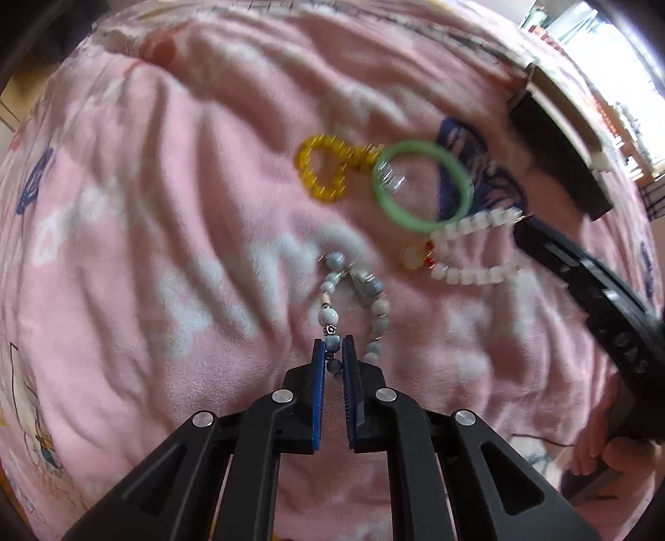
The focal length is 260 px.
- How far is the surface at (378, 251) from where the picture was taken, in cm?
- Looks like 15.9 cm.
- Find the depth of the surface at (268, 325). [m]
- 0.136 m, roughly.
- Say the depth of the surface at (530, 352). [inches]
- Looks like 5.6 in.
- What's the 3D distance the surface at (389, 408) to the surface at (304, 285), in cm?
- Straight line: 8.8 cm.
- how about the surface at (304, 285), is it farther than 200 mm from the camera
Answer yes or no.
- No
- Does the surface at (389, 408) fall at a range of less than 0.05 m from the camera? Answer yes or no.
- No
